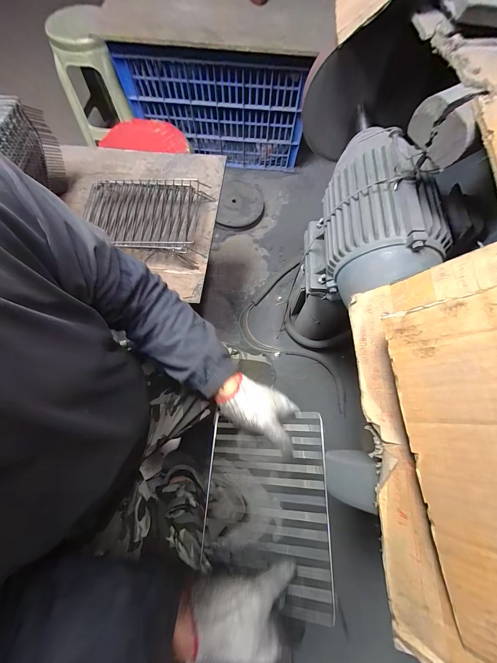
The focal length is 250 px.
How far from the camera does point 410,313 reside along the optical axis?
0.24 m

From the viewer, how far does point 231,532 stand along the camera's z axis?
1.219 feet

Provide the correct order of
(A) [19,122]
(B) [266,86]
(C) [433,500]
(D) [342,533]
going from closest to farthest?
(C) [433,500]
(A) [19,122]
(D) [342,533]
(B) [266,86]

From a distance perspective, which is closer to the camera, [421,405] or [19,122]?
[421,405]

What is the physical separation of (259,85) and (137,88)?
534 millimetres

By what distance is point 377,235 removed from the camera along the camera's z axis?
40.7 centimetres

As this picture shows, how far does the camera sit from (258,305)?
3.670ft

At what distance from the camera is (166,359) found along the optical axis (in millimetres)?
402

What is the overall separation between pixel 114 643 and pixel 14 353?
33.6cm

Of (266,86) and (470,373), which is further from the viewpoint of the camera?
(266,86)

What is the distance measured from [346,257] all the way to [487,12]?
36.9 cm

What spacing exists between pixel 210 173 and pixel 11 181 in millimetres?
582

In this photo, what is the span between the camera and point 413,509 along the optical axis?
25.0 cm

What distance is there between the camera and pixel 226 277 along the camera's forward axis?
1172 mm

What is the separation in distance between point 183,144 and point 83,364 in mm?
1026

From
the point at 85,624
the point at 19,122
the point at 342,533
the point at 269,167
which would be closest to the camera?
the point at 85,624

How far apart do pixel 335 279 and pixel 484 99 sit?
28.8 centimetres

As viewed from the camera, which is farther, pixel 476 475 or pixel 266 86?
pixel 266 86

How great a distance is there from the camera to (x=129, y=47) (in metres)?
0.96

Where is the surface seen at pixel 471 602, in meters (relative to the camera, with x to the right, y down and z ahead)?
(0.176, 0.214, 0.199)

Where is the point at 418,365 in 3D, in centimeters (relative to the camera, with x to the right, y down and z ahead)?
(15.9, 3.2, 23.5)

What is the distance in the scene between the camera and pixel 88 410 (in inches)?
11.36

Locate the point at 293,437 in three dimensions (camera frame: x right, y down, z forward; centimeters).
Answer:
(7.5, 17.6, 41.8)
